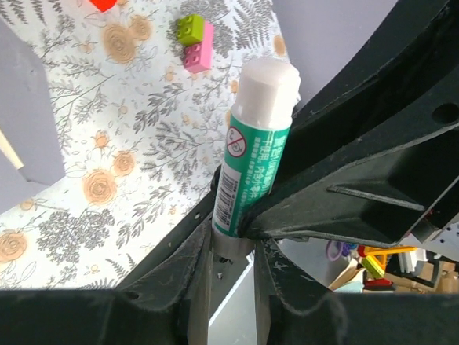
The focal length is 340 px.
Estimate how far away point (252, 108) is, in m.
0.097
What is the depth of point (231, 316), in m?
0.564
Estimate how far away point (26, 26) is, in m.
0.322
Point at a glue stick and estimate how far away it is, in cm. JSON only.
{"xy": [267, 97], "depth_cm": 9.5}
